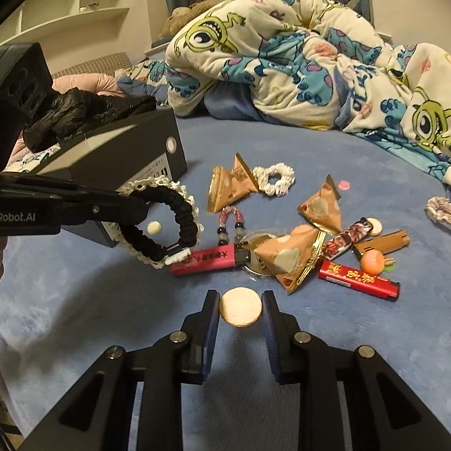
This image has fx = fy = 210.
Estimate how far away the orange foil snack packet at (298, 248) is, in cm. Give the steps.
Physical span: about 5.3 cm
Endpoints: (271, 272), (321, 230)
Apparent span = sqrt((321 - 271)^2 + (272 - 230)^2) = 65 px
Depth = focal length * physical span / apparent span = 210 * 5.3 / 65 = 17.1 cm
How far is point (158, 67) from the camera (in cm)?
100.1
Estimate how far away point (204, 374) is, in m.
0.063
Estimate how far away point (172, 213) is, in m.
0.270
